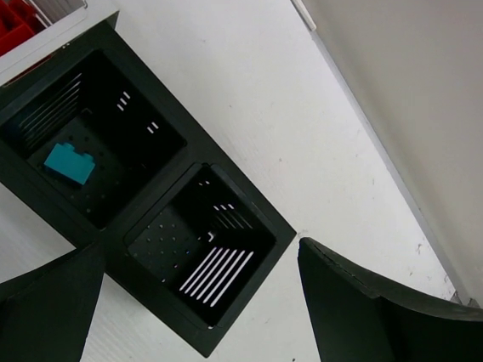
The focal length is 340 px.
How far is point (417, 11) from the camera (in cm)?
36.6
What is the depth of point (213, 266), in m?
0.280
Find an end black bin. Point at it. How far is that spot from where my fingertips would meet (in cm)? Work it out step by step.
Where the fingertips would meet: at (200, 247), depth ≈ 14.9 cm
End black bin: at (192, 239), depth ≈ 32.7 cm
Forward = object depth - fingertip depth = 32.7 - 14.9 = 17.8 cm
Right of the fingertips ≈ -1.4 cm
Down from the fingertips ≈ 1.5 cm
Total distance = √(forward² + right² + down²) = √(17.8² + (-1.4)² + 1.5²) = 17.9 cm
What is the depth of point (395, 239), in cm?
47.8
